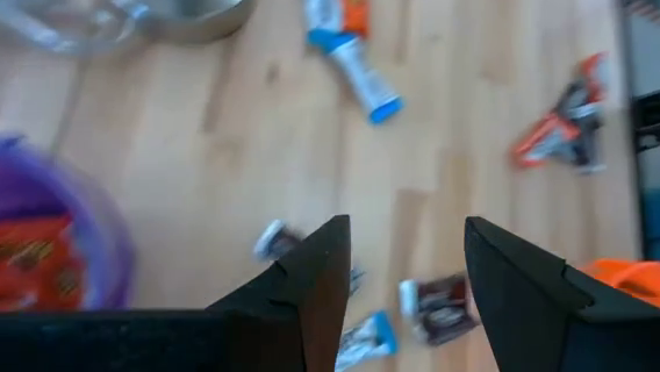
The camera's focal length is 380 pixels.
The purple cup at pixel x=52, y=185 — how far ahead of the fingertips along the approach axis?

2.4 inches forward.

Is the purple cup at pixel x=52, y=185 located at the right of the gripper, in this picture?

no

